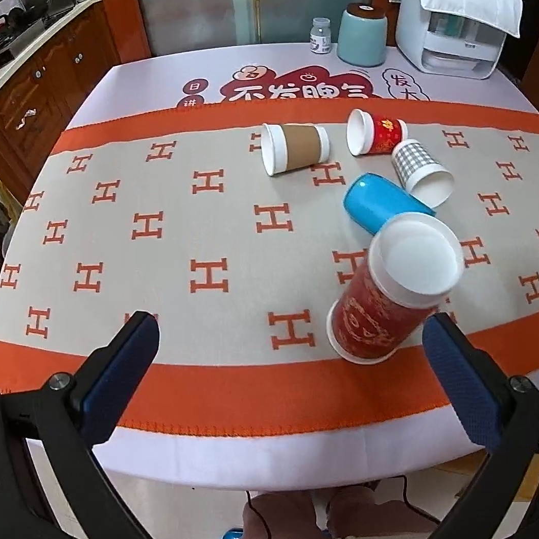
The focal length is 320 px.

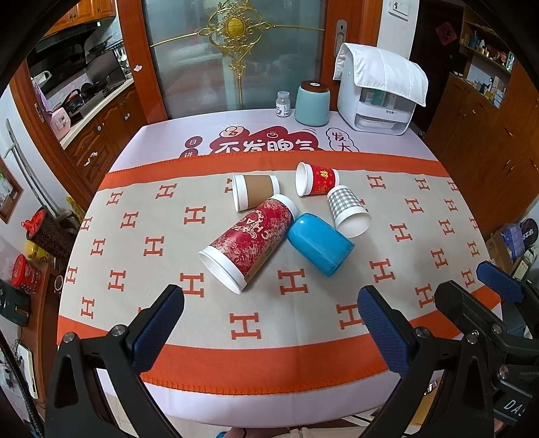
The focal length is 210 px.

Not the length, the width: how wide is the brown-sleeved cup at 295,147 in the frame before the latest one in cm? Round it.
7
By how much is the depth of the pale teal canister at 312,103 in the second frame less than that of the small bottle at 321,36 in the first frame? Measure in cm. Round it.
12
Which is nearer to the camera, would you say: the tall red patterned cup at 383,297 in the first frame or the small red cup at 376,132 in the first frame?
tall red patterned cup
